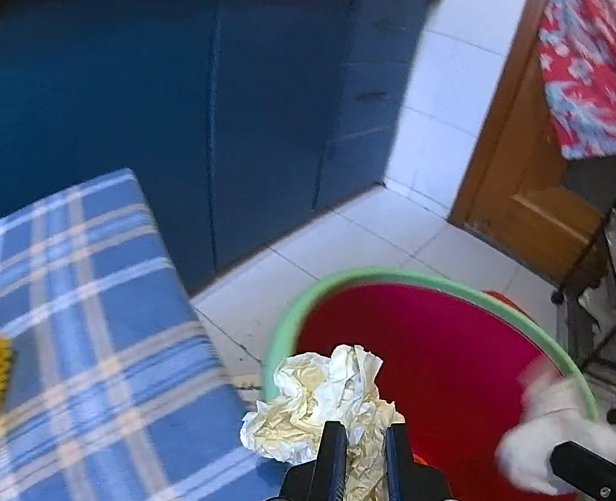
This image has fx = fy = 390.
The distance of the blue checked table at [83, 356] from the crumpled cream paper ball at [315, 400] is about 157 mm.
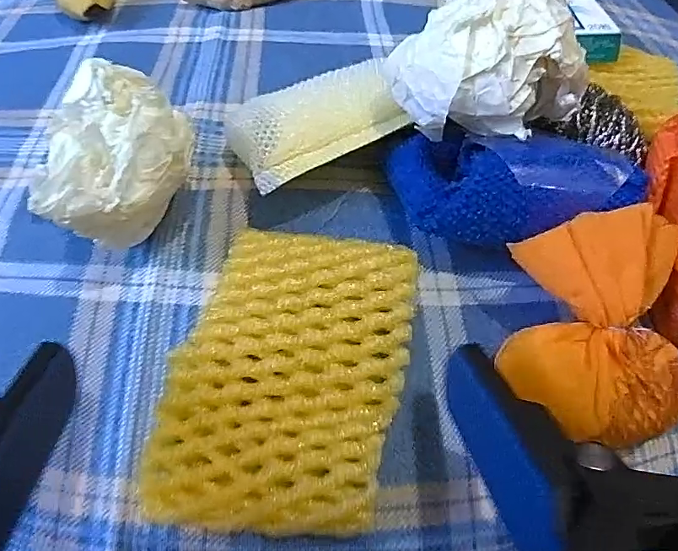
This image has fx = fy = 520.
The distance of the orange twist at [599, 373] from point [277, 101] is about 134 mm.
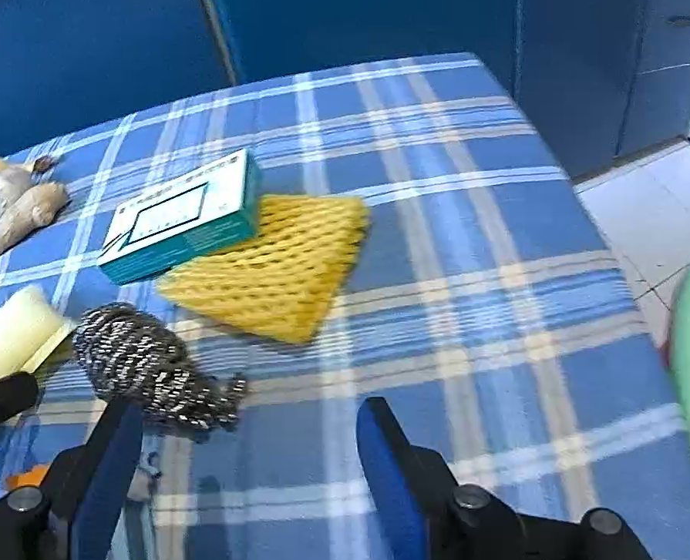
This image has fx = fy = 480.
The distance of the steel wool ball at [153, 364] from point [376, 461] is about 102 mm.
